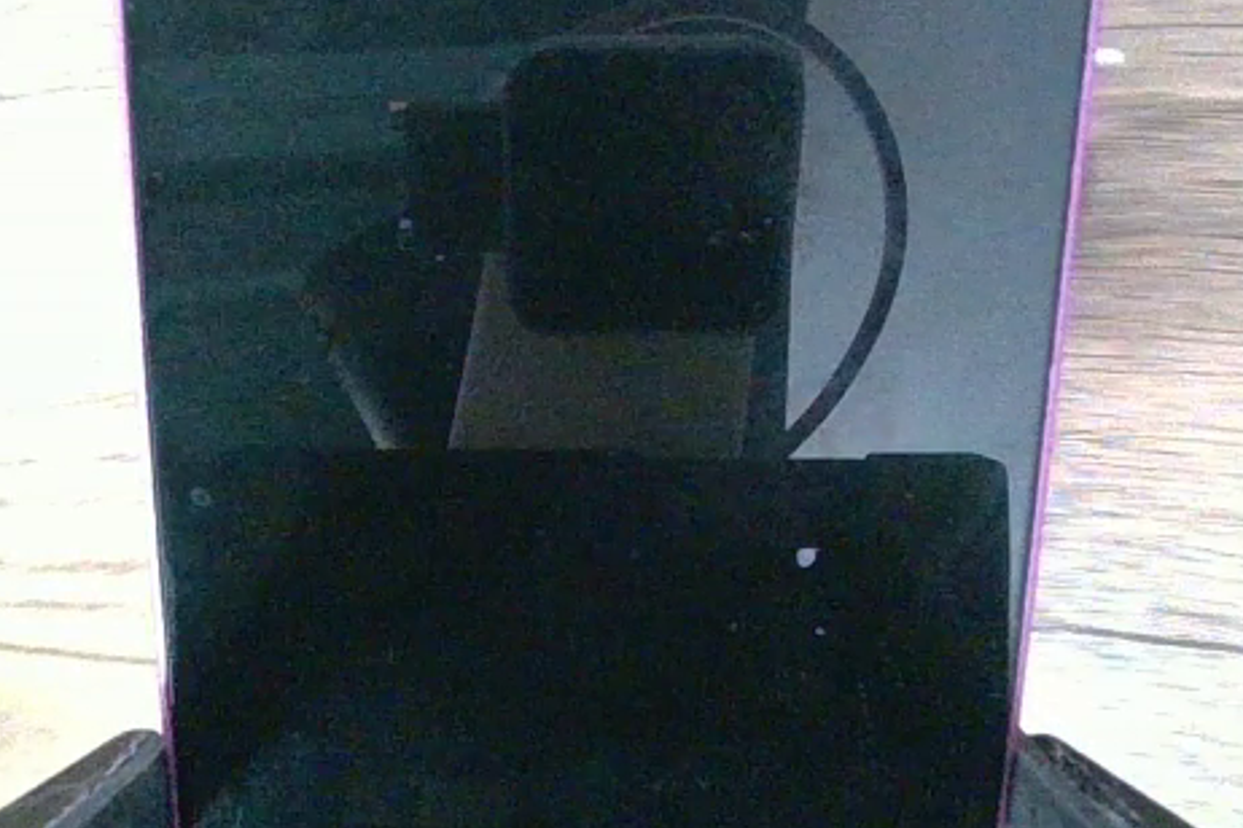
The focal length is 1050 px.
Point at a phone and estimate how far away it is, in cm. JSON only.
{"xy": [609, 138], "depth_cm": 7.6}
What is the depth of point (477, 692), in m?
0.085
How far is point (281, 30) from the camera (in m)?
0.076
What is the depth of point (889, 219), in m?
0.077
